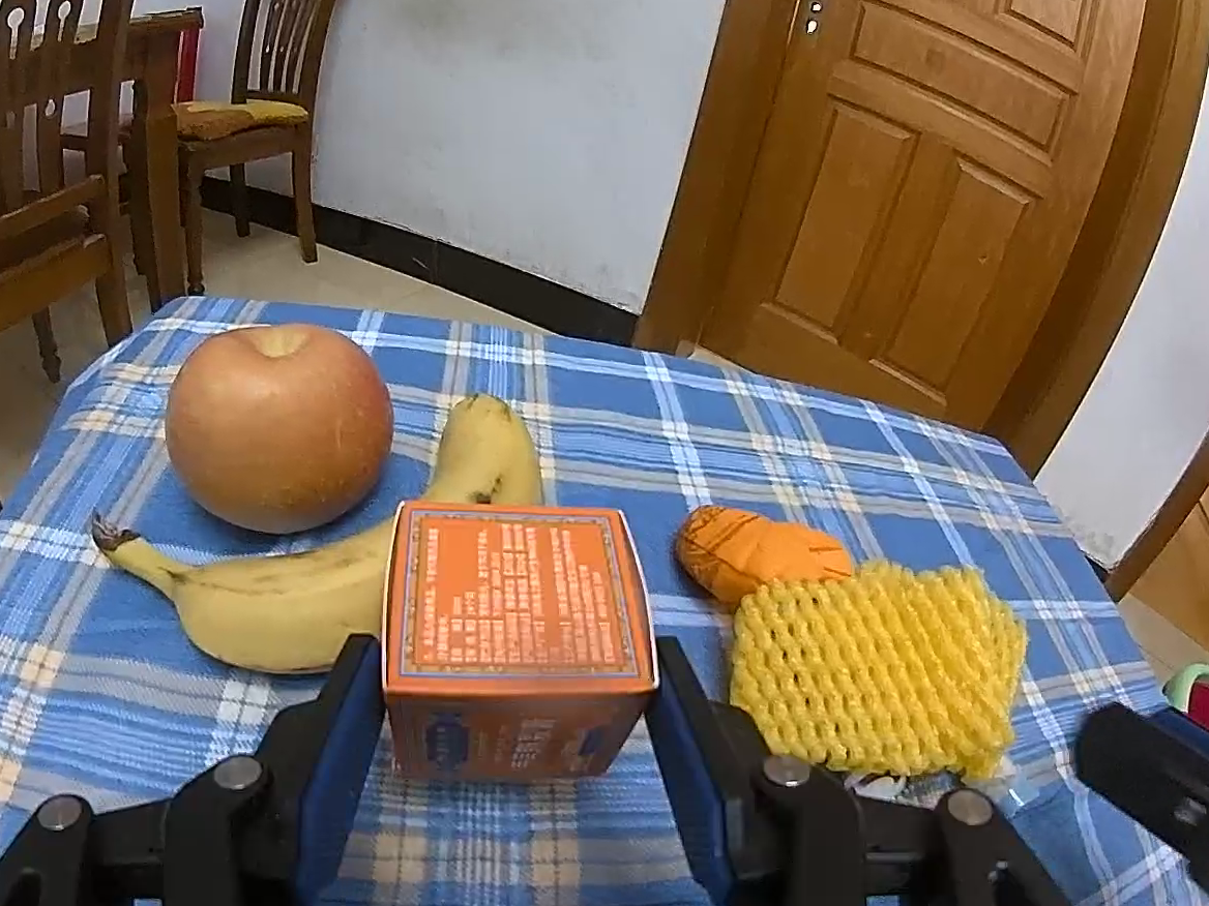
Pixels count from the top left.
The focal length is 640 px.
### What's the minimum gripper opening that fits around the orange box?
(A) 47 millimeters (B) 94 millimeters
A

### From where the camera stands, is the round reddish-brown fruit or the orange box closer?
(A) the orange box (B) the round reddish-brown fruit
A

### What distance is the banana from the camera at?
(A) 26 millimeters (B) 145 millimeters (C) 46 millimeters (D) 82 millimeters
B

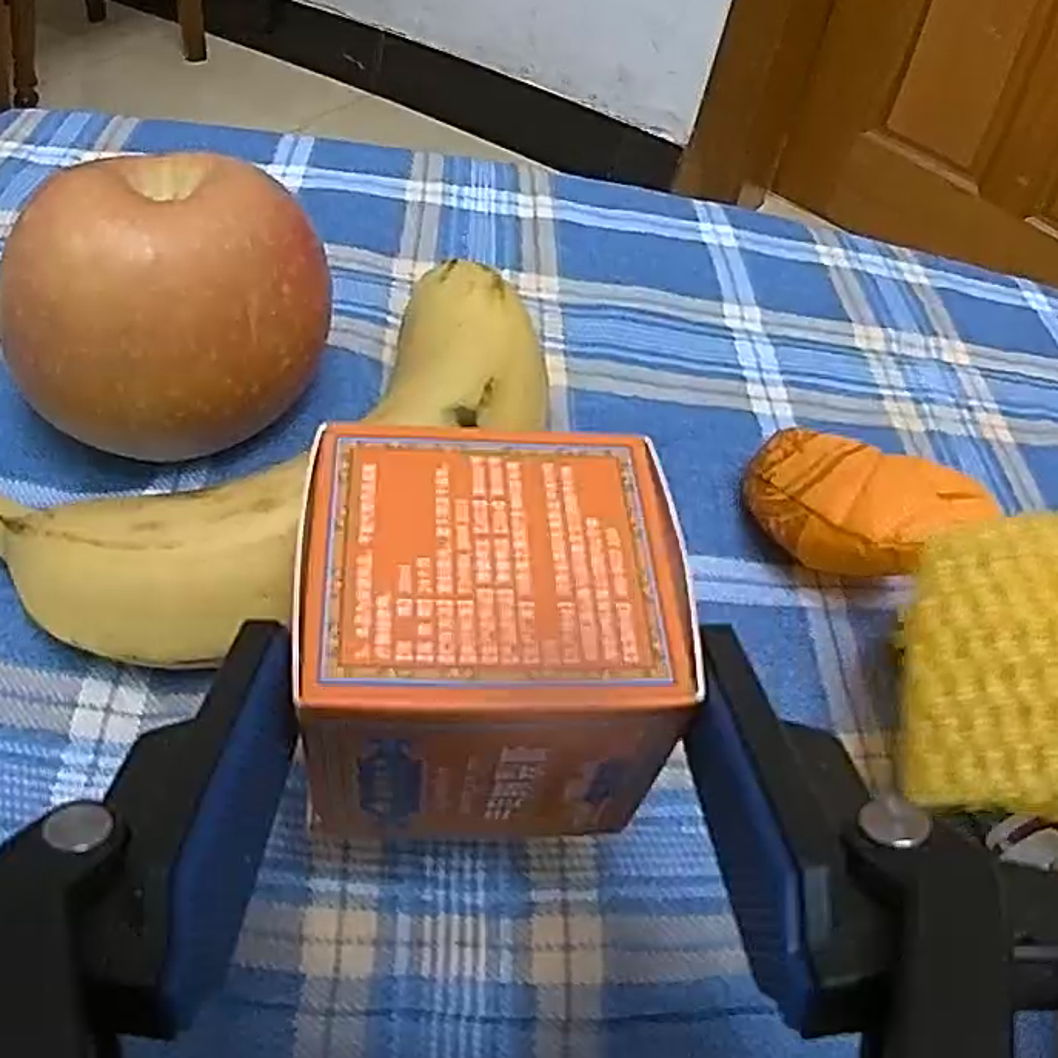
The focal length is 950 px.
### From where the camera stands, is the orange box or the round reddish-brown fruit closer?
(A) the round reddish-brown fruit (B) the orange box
B

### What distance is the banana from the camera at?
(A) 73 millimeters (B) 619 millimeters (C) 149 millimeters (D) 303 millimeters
C

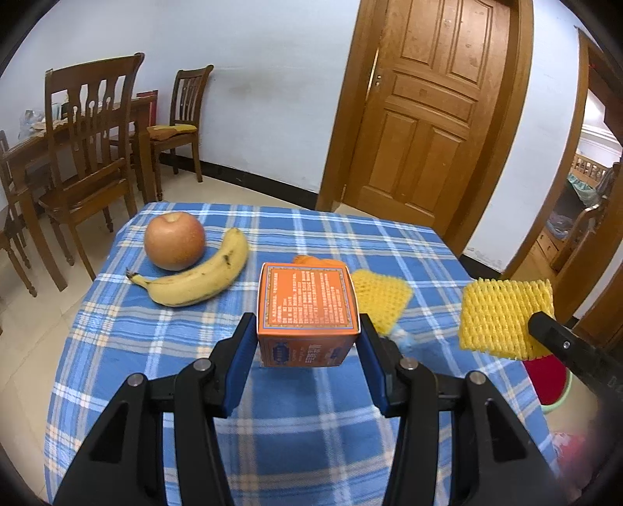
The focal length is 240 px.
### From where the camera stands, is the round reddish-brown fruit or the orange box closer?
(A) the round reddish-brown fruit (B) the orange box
B

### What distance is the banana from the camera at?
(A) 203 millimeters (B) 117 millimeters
A

